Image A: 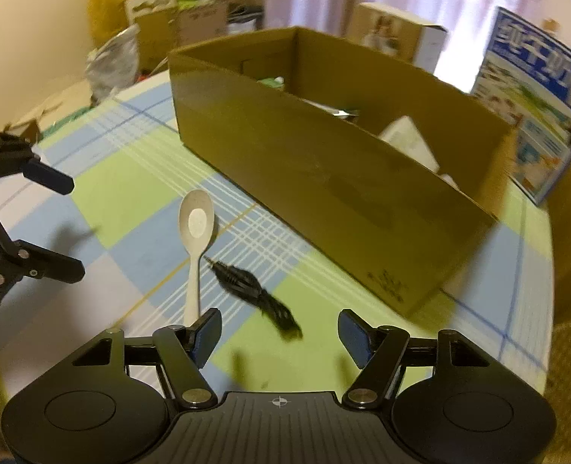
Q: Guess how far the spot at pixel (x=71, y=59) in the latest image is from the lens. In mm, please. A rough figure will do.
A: 1037
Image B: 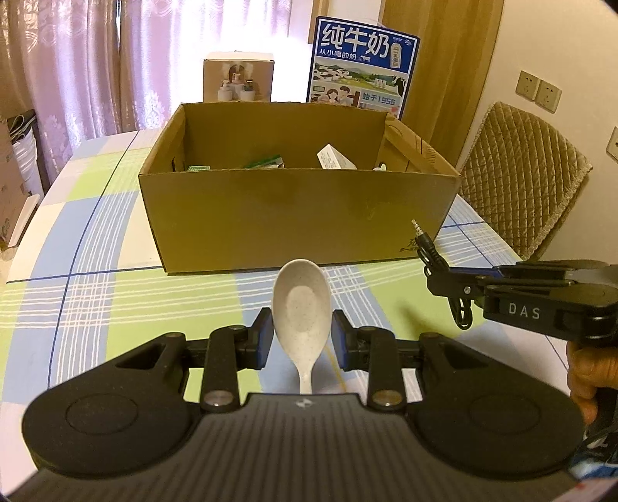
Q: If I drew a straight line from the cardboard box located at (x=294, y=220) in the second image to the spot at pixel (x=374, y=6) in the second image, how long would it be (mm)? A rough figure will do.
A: 728
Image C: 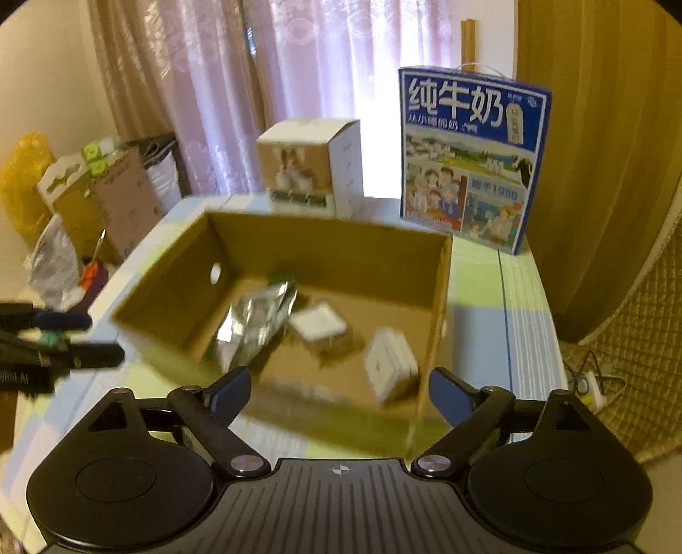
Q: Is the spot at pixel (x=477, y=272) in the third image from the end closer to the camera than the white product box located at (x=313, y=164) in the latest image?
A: Yes
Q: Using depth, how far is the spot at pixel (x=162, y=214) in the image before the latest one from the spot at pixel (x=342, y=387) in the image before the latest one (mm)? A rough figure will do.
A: 225
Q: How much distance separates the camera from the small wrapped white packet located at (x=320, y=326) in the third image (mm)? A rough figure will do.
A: 379
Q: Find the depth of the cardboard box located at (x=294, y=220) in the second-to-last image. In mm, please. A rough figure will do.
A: 276
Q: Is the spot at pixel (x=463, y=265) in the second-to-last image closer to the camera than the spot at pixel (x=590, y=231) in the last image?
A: Yes
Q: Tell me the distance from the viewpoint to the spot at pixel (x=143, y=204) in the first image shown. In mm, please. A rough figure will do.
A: 270
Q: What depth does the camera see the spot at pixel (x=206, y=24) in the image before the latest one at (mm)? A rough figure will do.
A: 818
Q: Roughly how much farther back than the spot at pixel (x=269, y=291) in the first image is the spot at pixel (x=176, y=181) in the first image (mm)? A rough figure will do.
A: 71
